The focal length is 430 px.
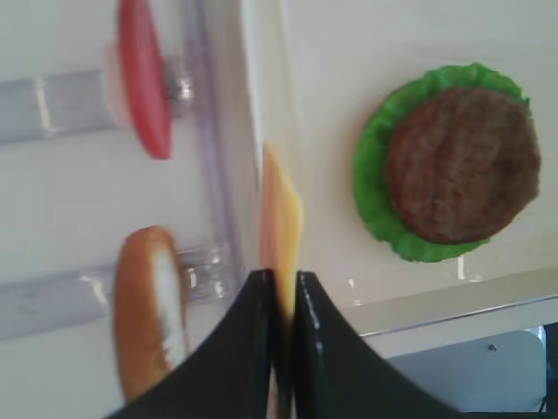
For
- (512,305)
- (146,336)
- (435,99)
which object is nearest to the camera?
(146,336)

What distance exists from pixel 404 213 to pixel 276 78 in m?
0.111

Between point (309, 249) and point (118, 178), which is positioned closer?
point (118, 178)

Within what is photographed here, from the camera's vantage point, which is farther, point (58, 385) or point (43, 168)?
point (58, 385)

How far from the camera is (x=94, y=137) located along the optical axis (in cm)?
25.6

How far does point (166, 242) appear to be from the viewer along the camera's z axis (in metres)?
0.226

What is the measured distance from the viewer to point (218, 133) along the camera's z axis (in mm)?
261

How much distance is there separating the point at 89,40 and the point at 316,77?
13.4 centimetres

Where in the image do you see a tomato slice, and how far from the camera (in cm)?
[143, 78], 17.3 cm

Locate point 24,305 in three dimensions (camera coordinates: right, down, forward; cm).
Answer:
(-15.7, 7.1, 26.6)

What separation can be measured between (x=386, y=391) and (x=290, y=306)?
3.6 cm

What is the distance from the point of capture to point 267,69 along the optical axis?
10.28 inches

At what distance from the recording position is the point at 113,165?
10.21 inches

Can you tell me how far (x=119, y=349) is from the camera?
0.179m

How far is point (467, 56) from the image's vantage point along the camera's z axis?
27.4cm

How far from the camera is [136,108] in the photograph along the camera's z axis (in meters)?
0.177

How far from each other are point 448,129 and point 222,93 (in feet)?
0.429

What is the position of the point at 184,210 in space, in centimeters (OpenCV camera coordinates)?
(-6.0, 1.3, 26.8)
